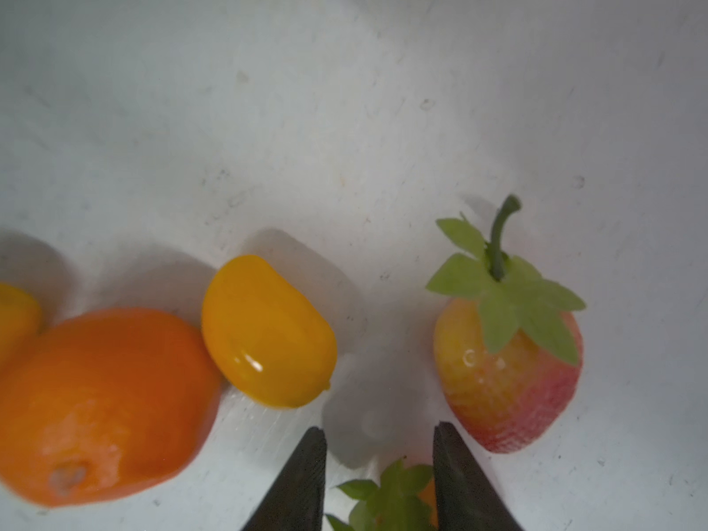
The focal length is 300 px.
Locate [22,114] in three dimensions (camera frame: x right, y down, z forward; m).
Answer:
(-0.081, -0.034, 0.071)

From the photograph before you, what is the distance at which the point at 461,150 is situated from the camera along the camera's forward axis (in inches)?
3.76

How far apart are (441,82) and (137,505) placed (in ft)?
0.51

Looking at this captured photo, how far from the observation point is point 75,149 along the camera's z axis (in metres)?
0.07

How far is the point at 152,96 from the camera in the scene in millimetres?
76

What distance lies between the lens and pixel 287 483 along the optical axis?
6.8cm

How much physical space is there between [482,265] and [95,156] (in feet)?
0.36

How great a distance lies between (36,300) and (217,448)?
0.206 feet

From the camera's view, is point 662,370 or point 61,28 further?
point 662,370

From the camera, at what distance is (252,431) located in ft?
0.31

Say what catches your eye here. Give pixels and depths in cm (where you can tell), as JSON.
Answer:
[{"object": "table", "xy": [328, 139], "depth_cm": 8.7}, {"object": "strawberry", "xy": [380, 501]}, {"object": "nearby kumquat", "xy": [265, 330], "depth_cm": 7.4}]

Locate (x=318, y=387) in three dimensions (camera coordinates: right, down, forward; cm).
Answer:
(-1.0, 3.1, 8.1)

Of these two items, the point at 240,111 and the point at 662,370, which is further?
the point at 662,370

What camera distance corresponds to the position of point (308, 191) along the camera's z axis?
88mm

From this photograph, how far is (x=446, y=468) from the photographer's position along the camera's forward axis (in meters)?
0.07

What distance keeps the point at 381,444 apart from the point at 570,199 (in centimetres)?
10.2

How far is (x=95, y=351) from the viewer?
63mm

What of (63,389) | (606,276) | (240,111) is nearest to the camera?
(63,389)
